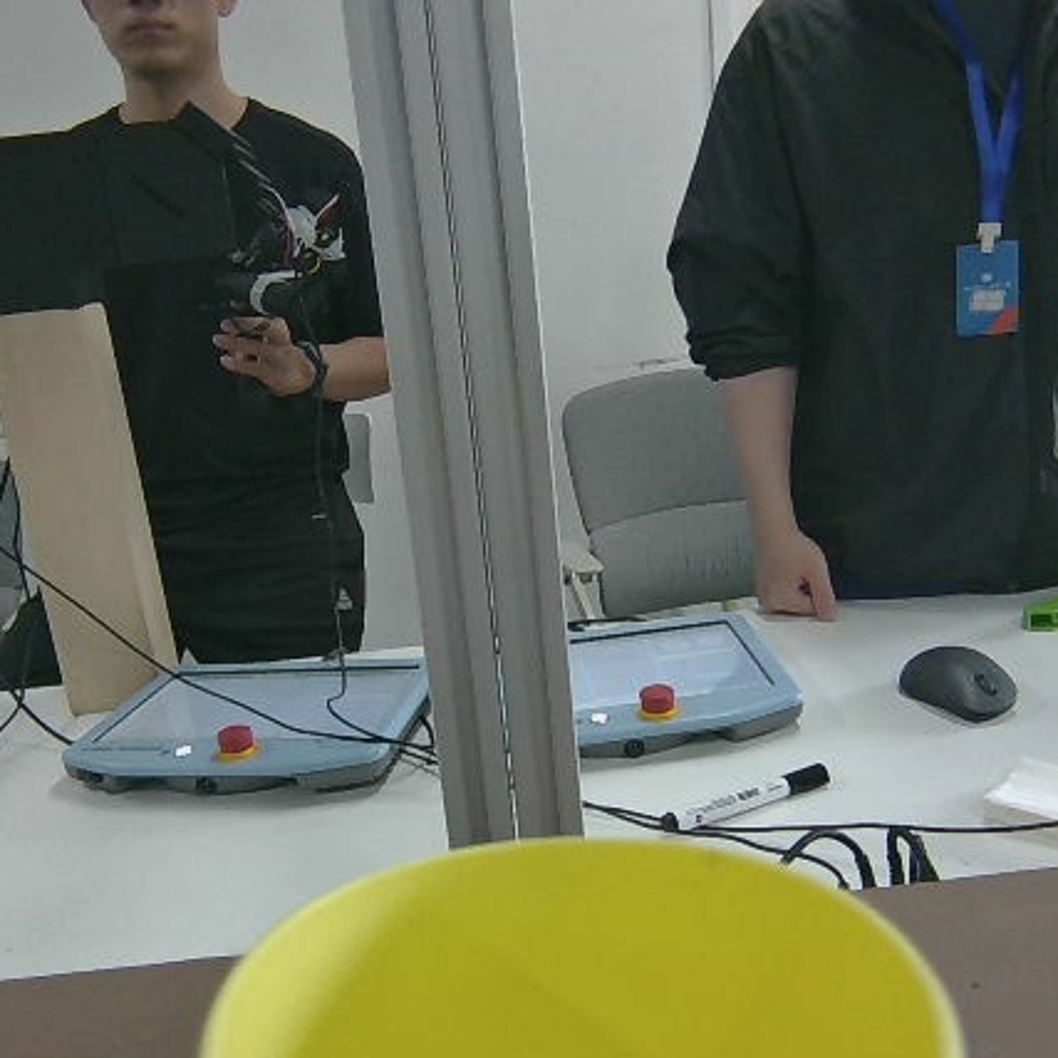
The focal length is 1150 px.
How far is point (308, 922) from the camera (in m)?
0.136
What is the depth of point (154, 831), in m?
0.918
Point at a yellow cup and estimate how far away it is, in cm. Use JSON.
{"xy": [568, 1014], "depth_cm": 15.1}
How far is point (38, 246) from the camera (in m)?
1.038
